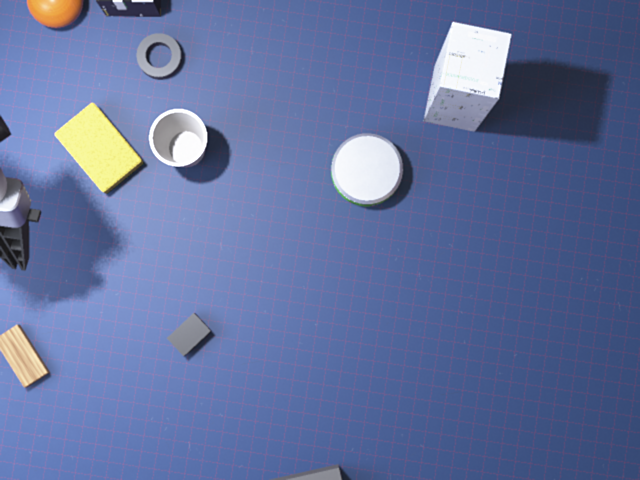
The object referred to as the block at pixel [189, 334] is roughly 0.04 meters long.
The block at pixel [189, 334] has a width of 0.03 meters.
A gripper closing on the roll of tape needs an opening of about 0.05 meters.
The distance of the box at pixel [467, 76] from the block at pixel [189, 334] is about 0.46 meters.
